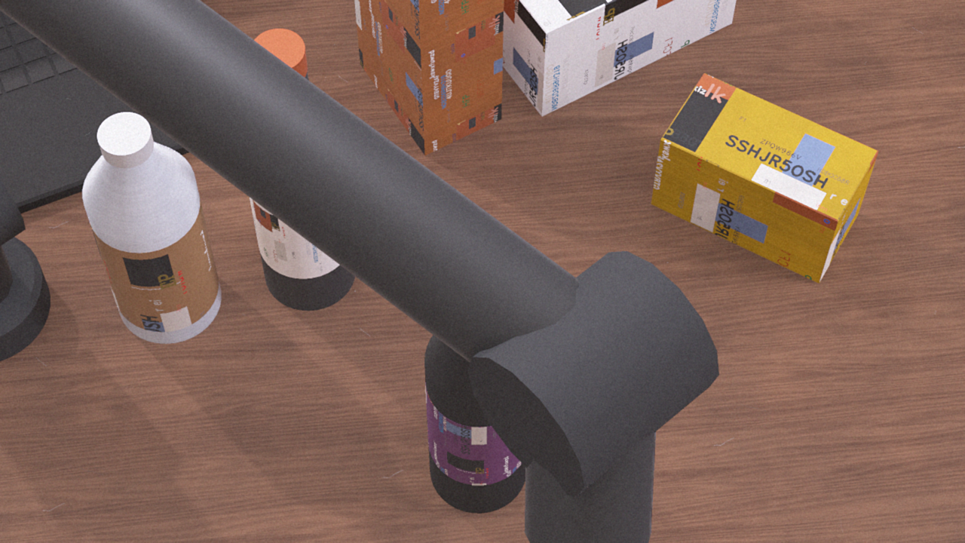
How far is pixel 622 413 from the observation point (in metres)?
0.66

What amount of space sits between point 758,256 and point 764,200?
0.06 meters

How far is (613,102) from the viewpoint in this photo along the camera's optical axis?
1.27 metres

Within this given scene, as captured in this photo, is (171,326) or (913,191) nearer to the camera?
(171,326)

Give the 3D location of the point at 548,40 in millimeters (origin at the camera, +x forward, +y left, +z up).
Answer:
(1190, -43, 152)

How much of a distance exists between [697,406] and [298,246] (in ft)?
0.88

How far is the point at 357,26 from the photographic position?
4.087ft

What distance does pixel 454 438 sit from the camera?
1.02m

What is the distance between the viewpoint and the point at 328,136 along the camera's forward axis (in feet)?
2.23

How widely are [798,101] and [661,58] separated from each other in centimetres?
10.1

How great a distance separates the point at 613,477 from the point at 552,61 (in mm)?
577

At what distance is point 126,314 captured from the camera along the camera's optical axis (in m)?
1.15

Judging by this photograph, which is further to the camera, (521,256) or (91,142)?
(91,142)

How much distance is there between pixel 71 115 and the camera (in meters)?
1.25

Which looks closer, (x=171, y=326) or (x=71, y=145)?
(x=171, y=326)

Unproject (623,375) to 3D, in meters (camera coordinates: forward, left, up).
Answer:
(0.657, -0.051, -0.038)

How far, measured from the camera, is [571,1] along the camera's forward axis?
1.20m
